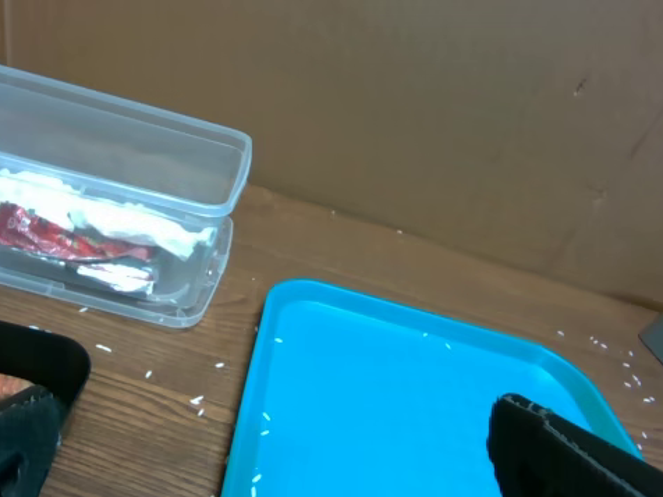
### Are my finger tips less than 9 inches off from the red wrapper? (yes/no)
No

